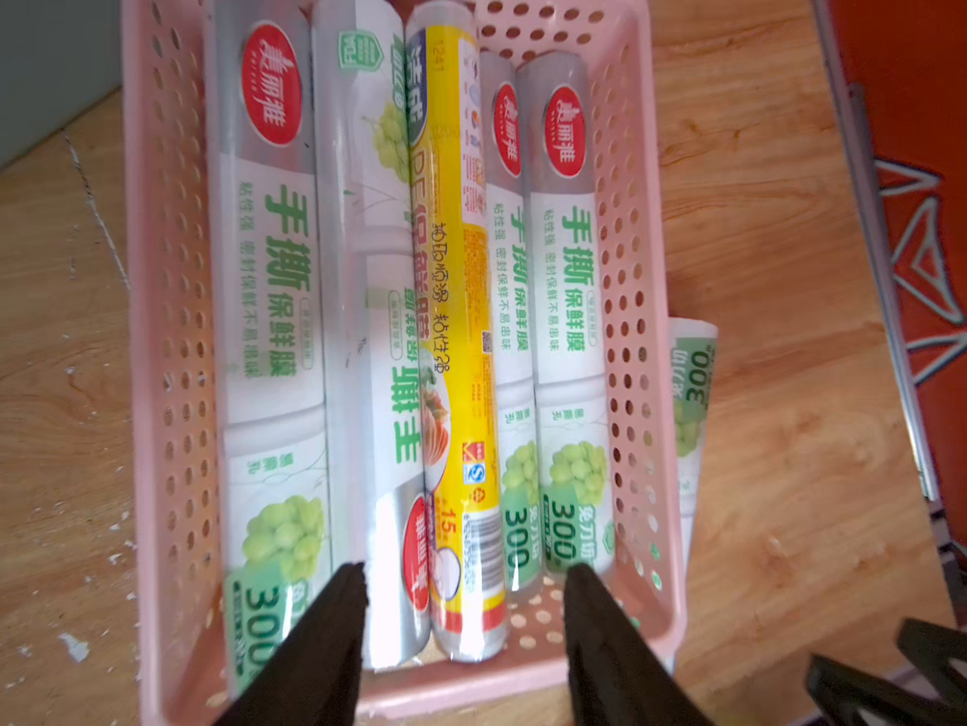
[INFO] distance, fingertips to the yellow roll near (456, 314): 4.9 inches
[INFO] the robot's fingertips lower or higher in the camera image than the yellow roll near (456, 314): lower
